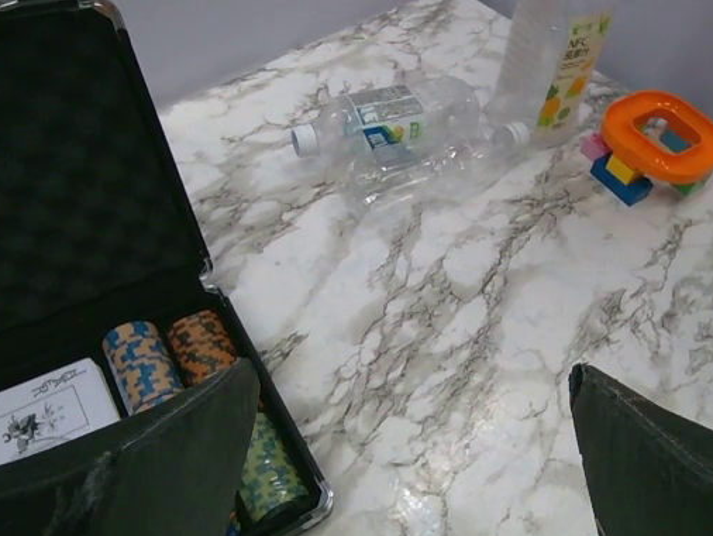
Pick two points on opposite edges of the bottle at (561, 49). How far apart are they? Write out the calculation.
Real size: about 9.3 cm
Opposite edges: (509, 34), (595, 60)
Size in pixels = sqrt((595 - 509)^2 + (60 - 34)^2) = 90 px
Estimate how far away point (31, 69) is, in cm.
30.5
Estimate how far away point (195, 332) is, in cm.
40.9
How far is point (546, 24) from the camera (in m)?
0.524
